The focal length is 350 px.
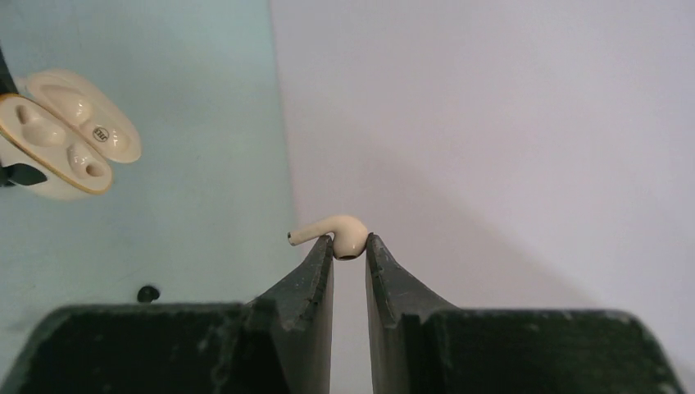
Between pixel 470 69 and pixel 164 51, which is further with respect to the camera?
pixel 470 69

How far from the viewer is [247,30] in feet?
2.173

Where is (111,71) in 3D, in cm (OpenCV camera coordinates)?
(-28.5, -15.1, 41.6)

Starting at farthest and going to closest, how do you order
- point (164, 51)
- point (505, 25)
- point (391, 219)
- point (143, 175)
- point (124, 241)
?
point (391, 219), point (505, 25), point (164, 51), point (143, 175), point (124, 241)

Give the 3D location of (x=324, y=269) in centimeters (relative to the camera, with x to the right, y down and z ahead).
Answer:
(-0.7, 2.1, 10.3)

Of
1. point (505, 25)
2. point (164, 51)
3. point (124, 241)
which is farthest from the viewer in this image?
point (505, 25)

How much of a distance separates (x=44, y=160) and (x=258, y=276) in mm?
525

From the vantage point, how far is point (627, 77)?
1.653 feet

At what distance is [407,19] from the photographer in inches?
24.49

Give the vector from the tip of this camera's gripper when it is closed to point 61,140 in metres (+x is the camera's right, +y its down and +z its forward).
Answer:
(-0.128, -0.043, 0.006)

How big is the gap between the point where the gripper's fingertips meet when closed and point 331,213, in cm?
59.2

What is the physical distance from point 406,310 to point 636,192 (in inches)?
24.28

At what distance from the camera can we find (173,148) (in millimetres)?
492

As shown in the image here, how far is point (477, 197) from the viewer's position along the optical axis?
61.8 cm

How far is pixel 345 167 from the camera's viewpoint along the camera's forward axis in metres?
0.712

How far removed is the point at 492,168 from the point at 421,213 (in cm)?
14.9

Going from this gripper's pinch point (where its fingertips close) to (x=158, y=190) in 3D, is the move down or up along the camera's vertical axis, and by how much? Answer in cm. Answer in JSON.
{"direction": "up", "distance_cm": 2.7}

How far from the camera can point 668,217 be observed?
1.684 ft

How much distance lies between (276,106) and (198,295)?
40.5 centimetres

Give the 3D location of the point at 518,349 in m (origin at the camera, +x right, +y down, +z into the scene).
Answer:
(0.015, 0.014, 0.032)

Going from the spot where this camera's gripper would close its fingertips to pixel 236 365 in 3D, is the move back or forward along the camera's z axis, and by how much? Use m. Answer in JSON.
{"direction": "back", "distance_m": 0.114}

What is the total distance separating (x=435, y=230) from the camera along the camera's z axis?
656mm

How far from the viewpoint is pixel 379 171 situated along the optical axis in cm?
68.5

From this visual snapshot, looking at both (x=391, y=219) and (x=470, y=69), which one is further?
(x=391, y=219)

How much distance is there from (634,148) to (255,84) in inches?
25.16

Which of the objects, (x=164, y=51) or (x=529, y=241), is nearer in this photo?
(x=164, y=51)

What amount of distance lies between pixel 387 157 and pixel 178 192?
36.7 centimetres
